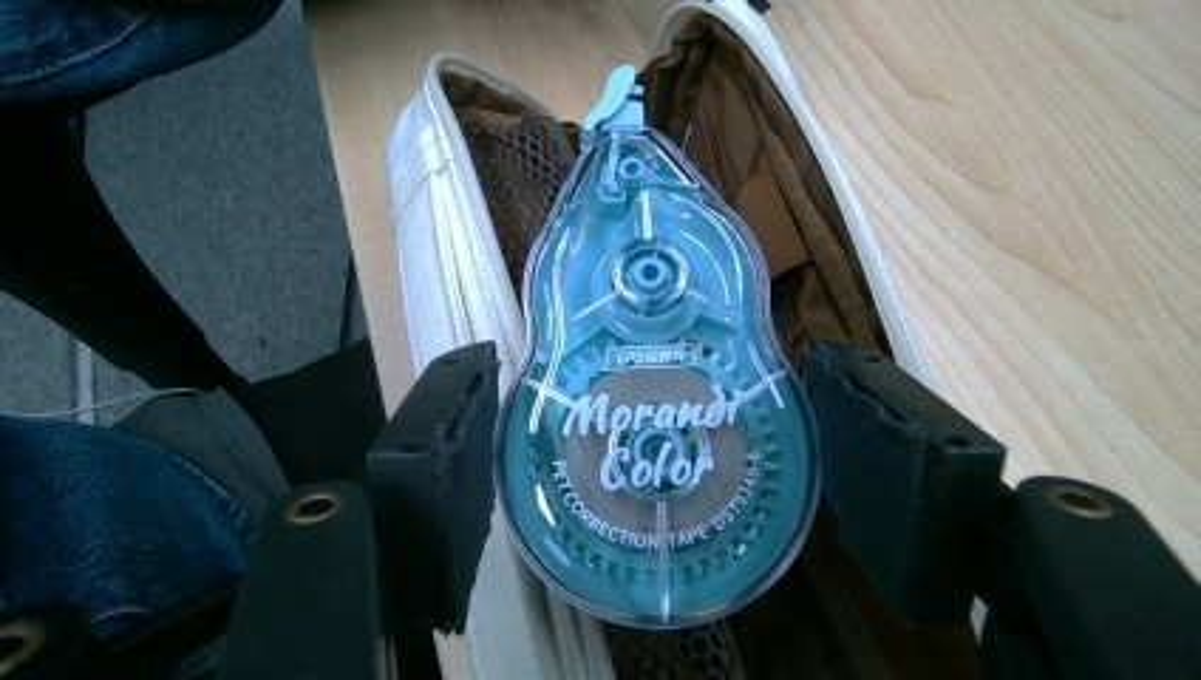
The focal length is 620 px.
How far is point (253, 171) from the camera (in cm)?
104.3
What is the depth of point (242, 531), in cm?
24.7
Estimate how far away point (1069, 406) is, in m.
0.211
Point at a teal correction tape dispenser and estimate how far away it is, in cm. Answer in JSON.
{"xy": [655, 437], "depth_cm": 8.4}
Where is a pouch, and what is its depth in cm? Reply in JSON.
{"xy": [448, 208], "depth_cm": 13.9}
